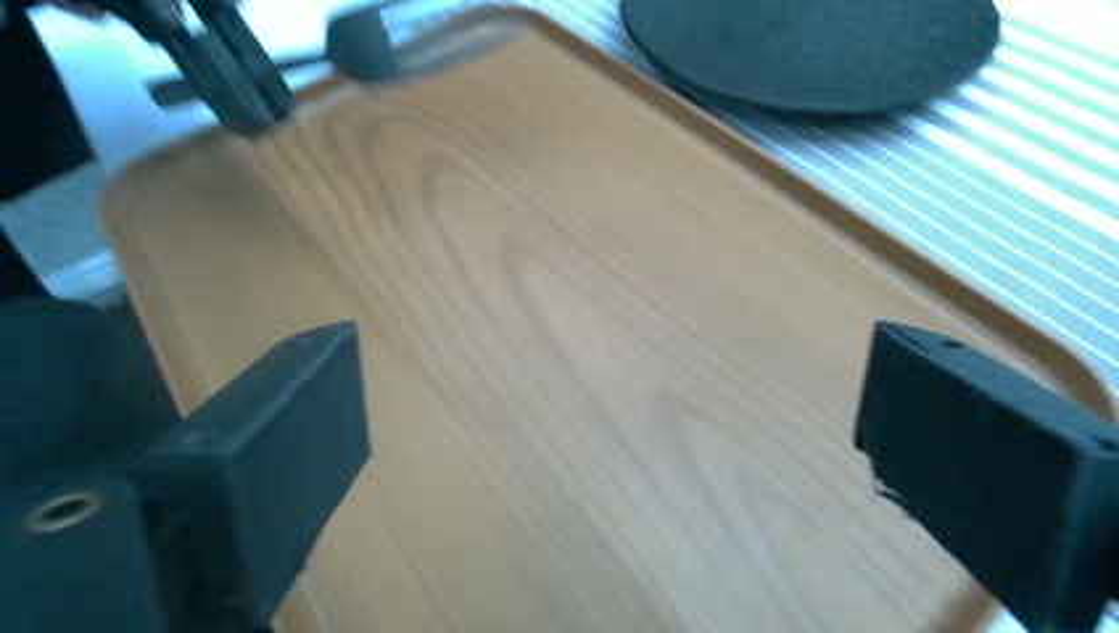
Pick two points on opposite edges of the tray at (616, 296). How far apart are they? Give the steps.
Actual size ~ 34.7 cm
Edge pixels: (143, 321), (1022, 321)
Size in the image = 1022 - 143 = 879 px
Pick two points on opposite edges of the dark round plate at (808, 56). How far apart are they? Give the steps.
Actual size ~ 17.6 cm
Edge pixels: (647, 56), (988, 56)
Size in the image = 988 - 647 = 341 px
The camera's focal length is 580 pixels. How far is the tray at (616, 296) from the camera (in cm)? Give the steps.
Depth = focal length * actual size / size in the image = 580 * 34.7 / 879 = 22.9 cm
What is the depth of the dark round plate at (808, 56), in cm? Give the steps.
Depth = focal length * actual size / size in the image = 580 * 17.6 / 341 = 29.9 cm
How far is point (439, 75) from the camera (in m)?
0.34
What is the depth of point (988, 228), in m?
0.26
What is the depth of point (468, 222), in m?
0.27
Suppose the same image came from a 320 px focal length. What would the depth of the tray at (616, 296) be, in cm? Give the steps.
Depth = focal length * actual size / size in the image = 320 * 34.7 / 879 = 12.6 cm
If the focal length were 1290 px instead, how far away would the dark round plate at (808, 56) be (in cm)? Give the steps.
Depth = focal length * actual size / size in the image = 1290 * 17.6 / 341 = 66.6 cm
